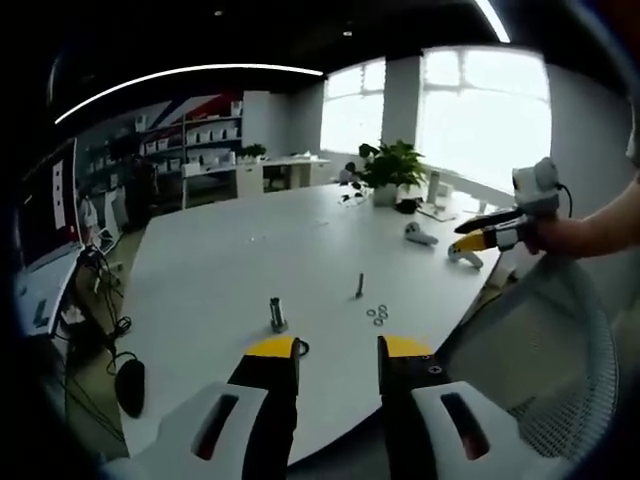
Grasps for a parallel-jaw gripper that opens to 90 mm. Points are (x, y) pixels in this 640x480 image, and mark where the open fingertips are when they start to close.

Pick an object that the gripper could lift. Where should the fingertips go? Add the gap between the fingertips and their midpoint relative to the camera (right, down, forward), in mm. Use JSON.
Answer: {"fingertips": [[260, 315], [294, 311]], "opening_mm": 61, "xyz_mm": [-103, 121, 342]}

